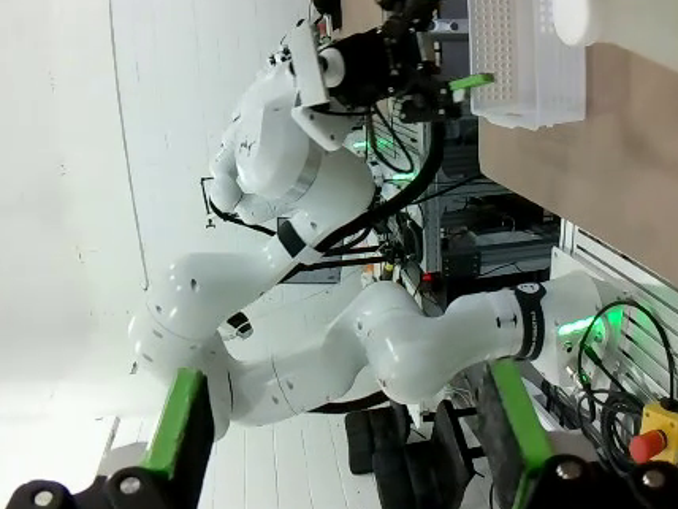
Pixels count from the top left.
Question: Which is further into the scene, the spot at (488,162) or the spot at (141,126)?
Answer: the spot at (141,126)

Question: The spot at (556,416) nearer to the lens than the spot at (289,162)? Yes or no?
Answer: no

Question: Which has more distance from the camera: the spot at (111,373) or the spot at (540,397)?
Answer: the spot at (111,373)

